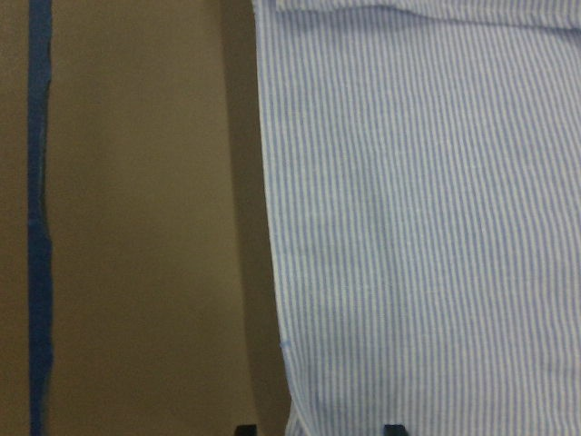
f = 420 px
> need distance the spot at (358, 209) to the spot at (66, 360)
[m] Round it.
Looks like 0.13 meters.
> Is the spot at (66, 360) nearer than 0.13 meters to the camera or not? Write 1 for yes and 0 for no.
0
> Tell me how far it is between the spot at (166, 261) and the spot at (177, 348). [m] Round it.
About 0.03 meters apart.
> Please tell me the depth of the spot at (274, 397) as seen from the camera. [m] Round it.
About 0.17 meters from the camera.
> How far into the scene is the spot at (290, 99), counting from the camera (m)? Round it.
It's 0.16 meters away.
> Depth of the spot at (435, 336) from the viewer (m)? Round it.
It's 0.15 meters away.
